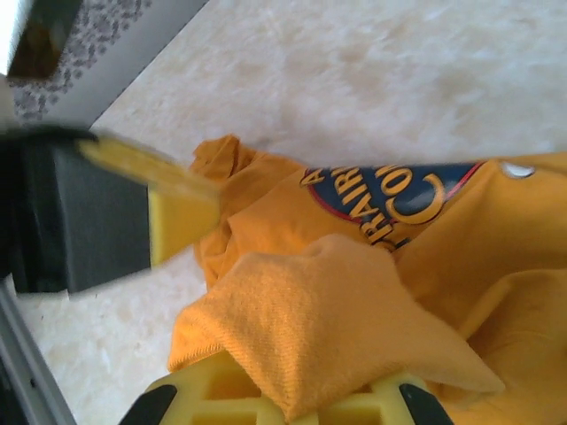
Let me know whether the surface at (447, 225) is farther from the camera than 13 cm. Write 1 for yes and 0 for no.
1
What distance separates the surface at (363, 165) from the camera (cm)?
34.9
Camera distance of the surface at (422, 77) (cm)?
37.1
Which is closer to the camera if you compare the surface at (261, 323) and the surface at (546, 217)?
surface at (261, 323)
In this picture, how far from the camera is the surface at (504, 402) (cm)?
17.2
